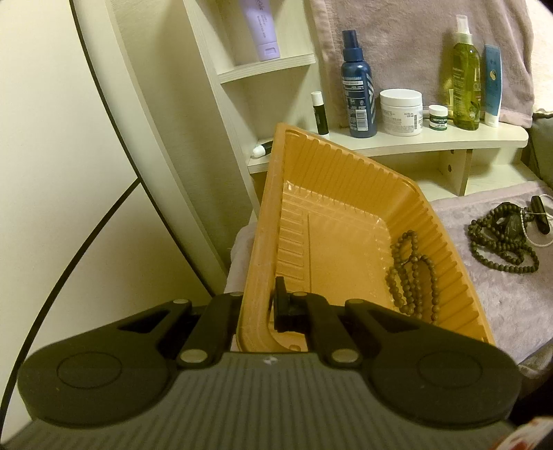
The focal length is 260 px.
I want to know how far point (308, 190) is from the camera. In mm, please.
Answer:
The depth of point (308, 190) is 312 mm.
Can you estimate how far point (93, 190) is from point (179, 66)? In mm, please.
Answer:
distance from point (179, 66) to point (93, 190) is roughly 235 mm
Estimate the camera's range to point (179, 66). In mm, please.
Answer:
From the lens, point (179, 66) is about 339 mm away.
What's the spatial distance between point (326, 123) and point (227, 347)? In mm, please.
Answer:
The distance from point (326, 123) to point (227, 347) is 340 mm.
